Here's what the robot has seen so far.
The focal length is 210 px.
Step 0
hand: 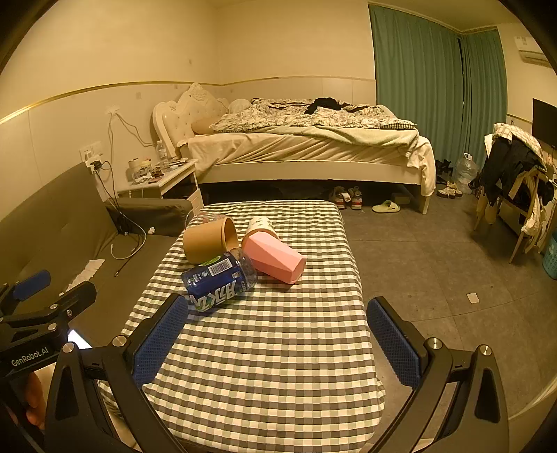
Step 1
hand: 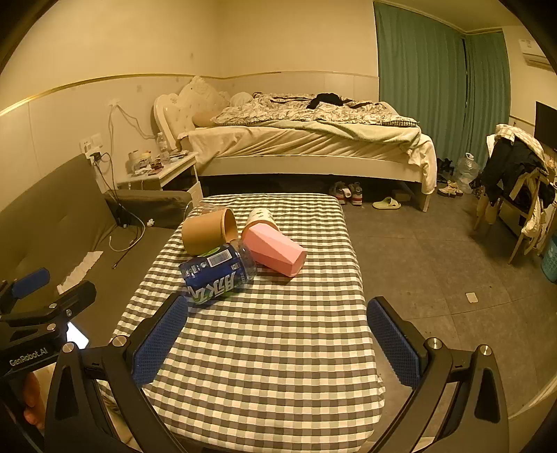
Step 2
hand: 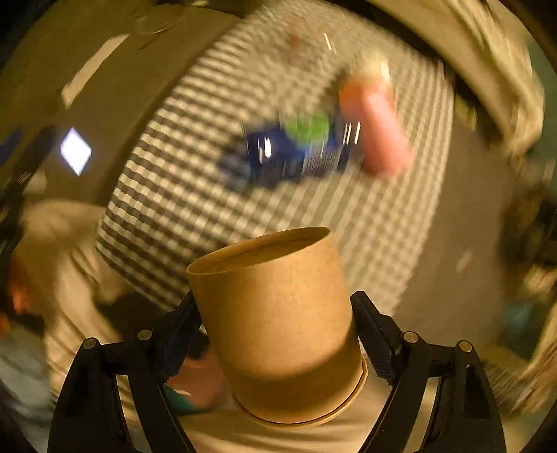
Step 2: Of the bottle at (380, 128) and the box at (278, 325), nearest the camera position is the box.
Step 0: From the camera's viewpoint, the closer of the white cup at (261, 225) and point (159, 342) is point (159, 342).
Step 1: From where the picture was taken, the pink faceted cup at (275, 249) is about 33.2 centimeters away.
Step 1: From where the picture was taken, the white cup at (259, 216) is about 39.2 centimeters away.
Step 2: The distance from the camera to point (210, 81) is 21.3 centimeters.
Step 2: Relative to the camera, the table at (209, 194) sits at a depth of 22.2 centimeters.
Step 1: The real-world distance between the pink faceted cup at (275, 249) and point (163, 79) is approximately 188.1 centimeters.
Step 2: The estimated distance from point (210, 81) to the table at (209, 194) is 15.3 centimeters.
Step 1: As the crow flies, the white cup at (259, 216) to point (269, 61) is 281.3 centimeters.
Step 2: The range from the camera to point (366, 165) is 23.8 centimeters.
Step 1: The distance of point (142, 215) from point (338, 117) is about 139.0 centimeters.
